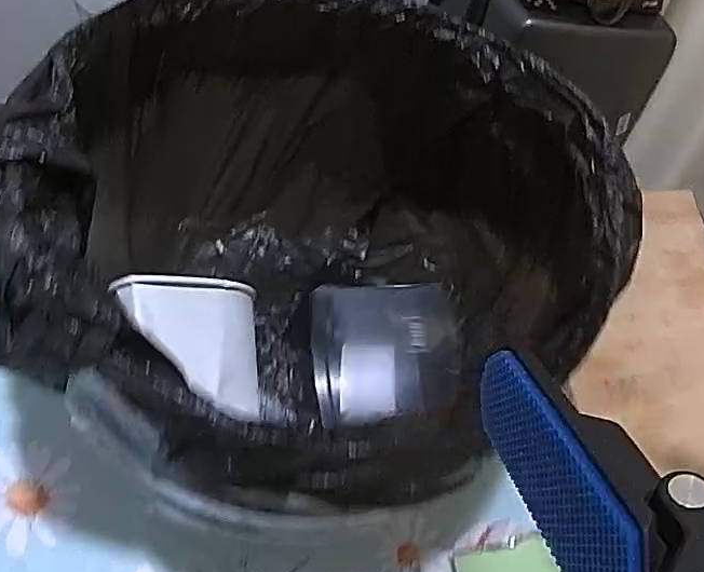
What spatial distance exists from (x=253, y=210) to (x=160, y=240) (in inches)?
2.49

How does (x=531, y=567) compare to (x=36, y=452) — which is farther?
(x=36, y=452)

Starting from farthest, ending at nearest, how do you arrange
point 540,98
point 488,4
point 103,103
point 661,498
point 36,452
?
point 488,4 → point 36,452 → point 540,98 → point 103,103 → point 661,498

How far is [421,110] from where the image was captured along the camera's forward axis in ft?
1.13

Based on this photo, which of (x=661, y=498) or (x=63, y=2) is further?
(x=63, y=2)

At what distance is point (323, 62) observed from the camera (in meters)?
0.34

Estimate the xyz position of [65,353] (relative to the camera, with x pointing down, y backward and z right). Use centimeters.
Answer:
(2.0, -17.0, -7.7)

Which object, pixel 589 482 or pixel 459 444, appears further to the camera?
pixel 459 444

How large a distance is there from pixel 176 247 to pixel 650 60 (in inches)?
37.27

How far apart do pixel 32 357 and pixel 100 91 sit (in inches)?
5.46

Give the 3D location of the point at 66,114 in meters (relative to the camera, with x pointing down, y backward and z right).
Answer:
(-0.060, -0.216, -0.101)

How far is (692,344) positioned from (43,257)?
0.44m

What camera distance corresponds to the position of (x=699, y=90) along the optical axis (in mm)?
1033

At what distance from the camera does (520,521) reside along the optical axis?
368mm

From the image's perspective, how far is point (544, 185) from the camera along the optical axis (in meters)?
0.30

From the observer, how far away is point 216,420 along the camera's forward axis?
170mm

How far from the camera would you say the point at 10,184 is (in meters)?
0.18

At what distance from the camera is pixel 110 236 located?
305 millimetres

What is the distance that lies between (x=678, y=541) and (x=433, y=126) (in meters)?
0.30

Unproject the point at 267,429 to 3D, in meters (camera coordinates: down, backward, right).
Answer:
(0.038, -0.172, -0.021)

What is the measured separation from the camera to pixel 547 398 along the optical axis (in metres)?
0.10

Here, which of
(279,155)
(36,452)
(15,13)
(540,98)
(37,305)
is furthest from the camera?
(15,13)
